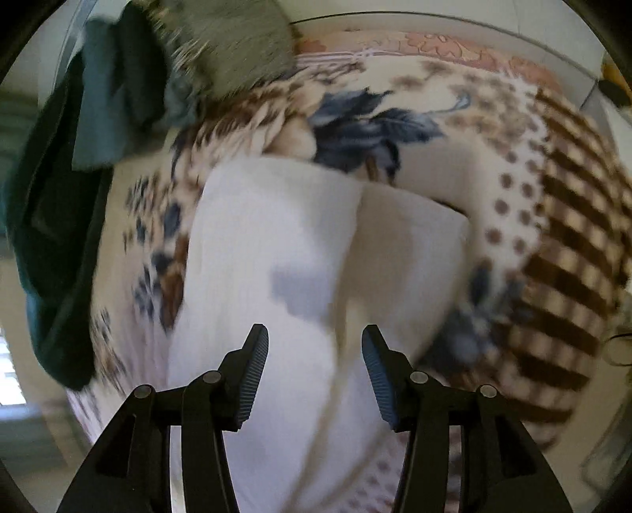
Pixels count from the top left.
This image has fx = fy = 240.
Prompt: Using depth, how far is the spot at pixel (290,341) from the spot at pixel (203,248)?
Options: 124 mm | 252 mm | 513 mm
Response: 124 mm

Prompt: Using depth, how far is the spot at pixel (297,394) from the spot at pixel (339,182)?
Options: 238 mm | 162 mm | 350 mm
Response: 162 mm

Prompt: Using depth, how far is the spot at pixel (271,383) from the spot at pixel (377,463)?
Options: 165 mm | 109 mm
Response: 109 mm

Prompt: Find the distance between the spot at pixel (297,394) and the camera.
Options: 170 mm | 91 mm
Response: 170 mm

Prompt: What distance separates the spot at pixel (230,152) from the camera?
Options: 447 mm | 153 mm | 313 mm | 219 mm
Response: 219 mm

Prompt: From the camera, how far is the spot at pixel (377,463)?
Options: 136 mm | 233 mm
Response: 136 mm

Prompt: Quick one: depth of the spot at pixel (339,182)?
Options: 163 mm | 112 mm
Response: 163 mm

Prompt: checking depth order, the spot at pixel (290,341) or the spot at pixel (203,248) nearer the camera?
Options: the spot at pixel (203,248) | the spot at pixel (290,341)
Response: the spot at pixel (290,341)

